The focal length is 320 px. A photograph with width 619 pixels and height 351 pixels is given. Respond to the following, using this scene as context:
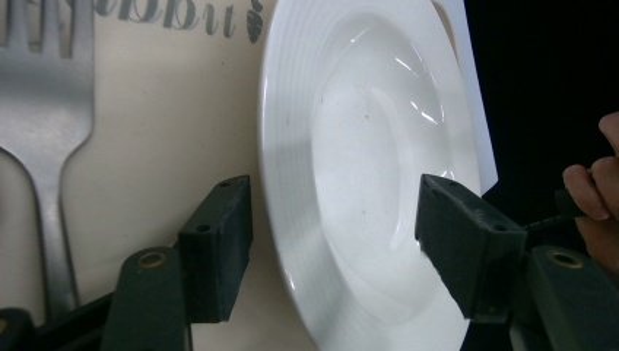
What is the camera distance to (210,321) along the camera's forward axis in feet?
0.227

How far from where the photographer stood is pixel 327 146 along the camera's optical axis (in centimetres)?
15.3

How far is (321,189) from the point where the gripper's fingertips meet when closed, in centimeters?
3.2

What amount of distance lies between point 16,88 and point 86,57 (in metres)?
0.018

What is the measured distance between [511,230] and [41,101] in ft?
0.375

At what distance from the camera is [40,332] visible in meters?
0.054

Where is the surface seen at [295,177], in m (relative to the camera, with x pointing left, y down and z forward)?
(0.004, 0.001, 0.095)

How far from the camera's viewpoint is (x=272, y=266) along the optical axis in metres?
0.130

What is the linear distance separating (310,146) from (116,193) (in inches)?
2.32

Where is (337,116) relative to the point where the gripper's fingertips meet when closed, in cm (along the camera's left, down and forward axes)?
(-0.5, -3.8, 4.9)

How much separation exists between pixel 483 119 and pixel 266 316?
15.88 inches

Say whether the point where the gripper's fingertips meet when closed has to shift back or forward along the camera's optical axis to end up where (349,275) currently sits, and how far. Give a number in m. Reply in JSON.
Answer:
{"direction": "forward", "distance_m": 0.036}

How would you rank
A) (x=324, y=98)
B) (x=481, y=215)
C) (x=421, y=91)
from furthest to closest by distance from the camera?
(x=421, y=91) → (x=324, y=98) → (x=481, y=215)

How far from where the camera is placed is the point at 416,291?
0.567ft

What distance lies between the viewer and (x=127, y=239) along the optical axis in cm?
9.1

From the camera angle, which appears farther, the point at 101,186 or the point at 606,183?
the point at 606,183

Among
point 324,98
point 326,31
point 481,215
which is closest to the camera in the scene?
point 481,215

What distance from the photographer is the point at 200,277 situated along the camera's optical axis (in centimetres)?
6.7

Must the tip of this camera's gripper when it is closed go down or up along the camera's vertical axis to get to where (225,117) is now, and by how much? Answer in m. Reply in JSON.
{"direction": "up", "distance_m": 0.029}

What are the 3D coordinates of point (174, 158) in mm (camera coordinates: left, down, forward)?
(44, -6, 103)

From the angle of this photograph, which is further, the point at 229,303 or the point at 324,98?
the point at 324,98

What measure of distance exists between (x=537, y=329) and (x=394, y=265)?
11.8 centimetres

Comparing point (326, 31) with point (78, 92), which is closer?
point (78, 92)

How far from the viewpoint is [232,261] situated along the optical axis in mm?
75

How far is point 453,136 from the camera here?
0.223 metres

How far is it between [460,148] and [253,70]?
0.166 m

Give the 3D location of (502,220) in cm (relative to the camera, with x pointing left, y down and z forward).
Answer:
(-4.4, 1.0, 7.2)
